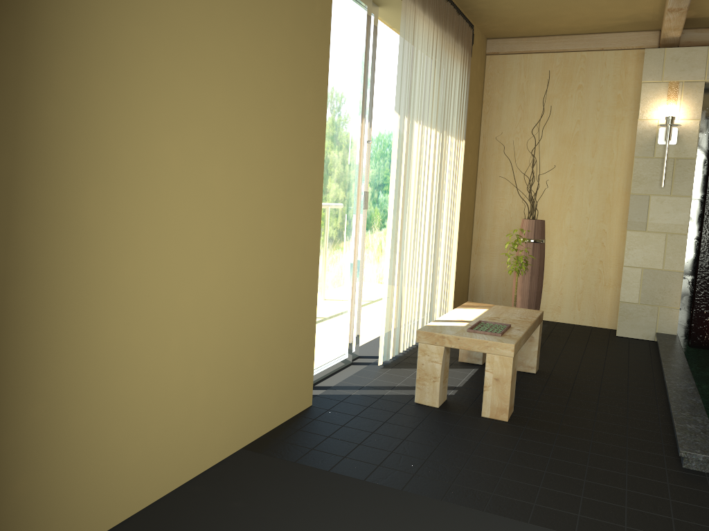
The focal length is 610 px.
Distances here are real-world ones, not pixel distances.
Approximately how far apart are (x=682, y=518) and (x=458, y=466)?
827 millimetres

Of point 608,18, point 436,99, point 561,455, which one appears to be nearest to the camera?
point 561,455

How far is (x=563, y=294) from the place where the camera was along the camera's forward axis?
5785 mm

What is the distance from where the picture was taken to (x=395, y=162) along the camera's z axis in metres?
3.85

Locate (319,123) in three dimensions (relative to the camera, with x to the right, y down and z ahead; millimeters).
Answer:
(-170, -645, 2979)

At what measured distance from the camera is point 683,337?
5357 mm

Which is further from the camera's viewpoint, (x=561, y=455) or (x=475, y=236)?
(x=475, y=236)

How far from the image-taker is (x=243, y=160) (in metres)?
2.43

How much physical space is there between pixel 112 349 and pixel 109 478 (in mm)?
412

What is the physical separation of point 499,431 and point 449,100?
276 cm

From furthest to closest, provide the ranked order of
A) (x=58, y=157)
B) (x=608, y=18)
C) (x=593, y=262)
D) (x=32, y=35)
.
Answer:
1. (x=593, y=262)
2. (x=608, y=18)
3. (x=58, y=157)
4. (x=32, y=35)

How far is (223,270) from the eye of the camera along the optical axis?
2378 millimetres

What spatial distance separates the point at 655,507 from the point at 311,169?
2.01 m

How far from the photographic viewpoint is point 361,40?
12.2 ft

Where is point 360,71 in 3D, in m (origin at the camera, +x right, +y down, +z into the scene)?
(0.04, -1.13, 3.76)

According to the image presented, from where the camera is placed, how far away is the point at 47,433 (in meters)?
1.70

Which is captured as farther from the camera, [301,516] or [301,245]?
[301,245]

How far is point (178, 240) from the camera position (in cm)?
212

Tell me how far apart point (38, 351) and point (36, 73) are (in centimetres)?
73

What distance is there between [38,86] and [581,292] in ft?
16.8

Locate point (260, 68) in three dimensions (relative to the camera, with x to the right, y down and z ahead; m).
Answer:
(-0.38, -0.76, 2.48)

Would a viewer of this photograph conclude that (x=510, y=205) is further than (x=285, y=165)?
Yes

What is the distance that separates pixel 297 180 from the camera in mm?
2835
